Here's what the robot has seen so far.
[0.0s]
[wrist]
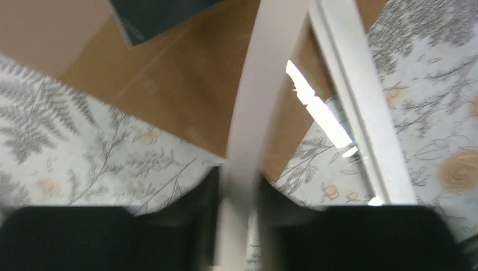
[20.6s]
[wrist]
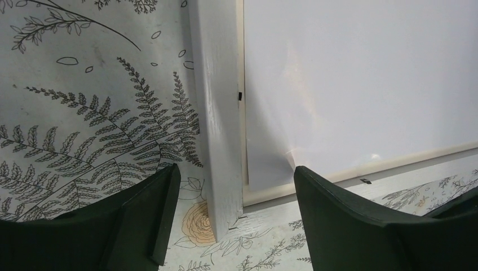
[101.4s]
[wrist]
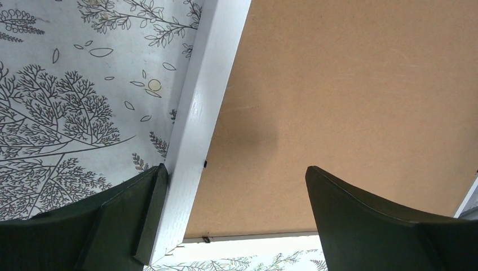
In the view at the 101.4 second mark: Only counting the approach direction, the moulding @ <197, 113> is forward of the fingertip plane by 20 mm.
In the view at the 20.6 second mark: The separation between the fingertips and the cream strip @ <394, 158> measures 141 mm.
